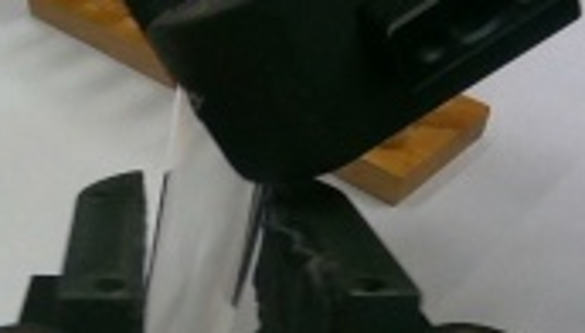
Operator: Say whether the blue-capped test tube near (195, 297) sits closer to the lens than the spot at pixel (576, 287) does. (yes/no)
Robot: yes
